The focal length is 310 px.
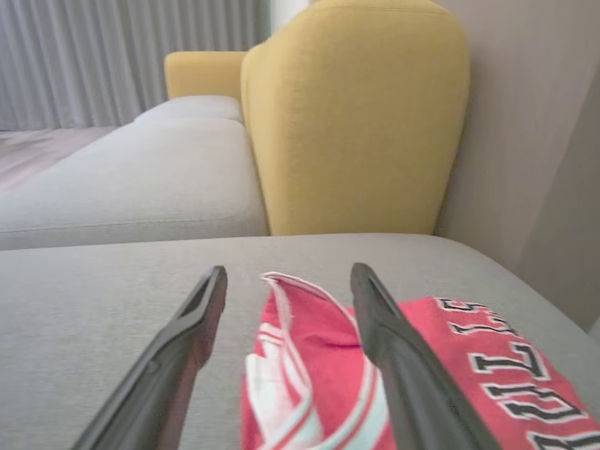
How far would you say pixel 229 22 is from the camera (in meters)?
3.207

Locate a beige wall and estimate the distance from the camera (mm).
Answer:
(539, 125), 411 mm

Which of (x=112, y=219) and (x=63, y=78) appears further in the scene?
(x=63, y=78)

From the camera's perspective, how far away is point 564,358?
252 millimetres

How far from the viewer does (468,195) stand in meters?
0.528

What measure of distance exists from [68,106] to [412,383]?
420.7 cm

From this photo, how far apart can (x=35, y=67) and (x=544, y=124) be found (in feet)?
13.842

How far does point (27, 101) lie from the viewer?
3.095 m

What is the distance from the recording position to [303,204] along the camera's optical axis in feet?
1.736

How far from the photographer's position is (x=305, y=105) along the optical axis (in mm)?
464

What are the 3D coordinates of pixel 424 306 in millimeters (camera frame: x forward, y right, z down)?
(237, 96, 63)

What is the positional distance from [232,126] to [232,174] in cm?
67.4

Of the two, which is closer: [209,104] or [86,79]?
[209,104]

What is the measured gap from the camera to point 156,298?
279mm

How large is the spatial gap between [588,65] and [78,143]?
3.204 meters

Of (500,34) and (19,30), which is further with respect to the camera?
(19,30)

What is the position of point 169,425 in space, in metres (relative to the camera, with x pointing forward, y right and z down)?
(0.059, -0.027, 0.042)

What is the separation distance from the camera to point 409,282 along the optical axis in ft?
1.090
